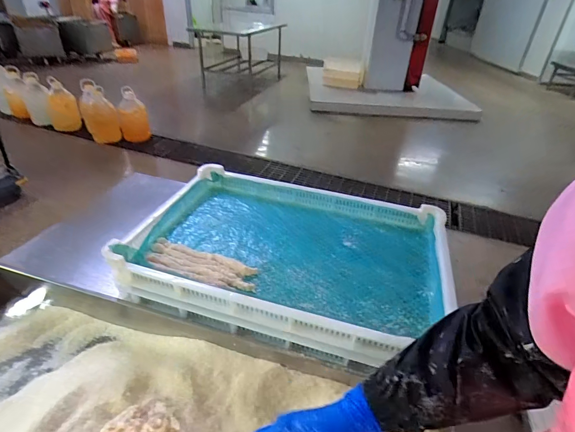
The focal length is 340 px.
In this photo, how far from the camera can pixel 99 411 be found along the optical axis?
50.4 cm

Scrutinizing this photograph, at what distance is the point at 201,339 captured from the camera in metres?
0.60

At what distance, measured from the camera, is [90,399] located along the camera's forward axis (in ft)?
1.67

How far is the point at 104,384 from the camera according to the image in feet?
1.74

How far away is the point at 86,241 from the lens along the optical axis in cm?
93.2

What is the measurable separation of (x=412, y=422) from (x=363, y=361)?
0.452 feet

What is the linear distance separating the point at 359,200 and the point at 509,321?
1.570ft

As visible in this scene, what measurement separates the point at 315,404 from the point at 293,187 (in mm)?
464

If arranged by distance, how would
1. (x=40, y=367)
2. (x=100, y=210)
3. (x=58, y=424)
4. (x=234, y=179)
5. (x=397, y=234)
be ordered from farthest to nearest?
(x=100, y=210) > (x=234, y=179) > (x=397, y=234) > (x=40, y=367) > (x=58, y=424)

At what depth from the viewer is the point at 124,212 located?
107.3cm

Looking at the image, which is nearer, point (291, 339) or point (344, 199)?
point (291, 339)

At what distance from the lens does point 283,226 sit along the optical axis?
762mm

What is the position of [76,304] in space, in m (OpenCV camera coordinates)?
(-0.422, 0.177, 0.683)

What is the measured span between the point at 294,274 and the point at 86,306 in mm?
423

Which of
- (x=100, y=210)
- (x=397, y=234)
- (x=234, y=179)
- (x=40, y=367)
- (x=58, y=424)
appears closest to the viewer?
(x=58, y=424)

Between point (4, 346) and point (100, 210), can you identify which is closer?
point (4, 346)

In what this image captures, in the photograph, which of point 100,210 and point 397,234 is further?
point 100,210

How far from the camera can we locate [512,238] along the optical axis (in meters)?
2.44

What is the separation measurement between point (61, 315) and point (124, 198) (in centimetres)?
48.5

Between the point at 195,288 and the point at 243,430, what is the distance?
228mm

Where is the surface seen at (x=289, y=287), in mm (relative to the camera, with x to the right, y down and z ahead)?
(4, 126, 606)

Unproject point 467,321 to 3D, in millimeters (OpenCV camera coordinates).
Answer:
(202, 118, 384)

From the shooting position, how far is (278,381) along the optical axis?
567 millimetres
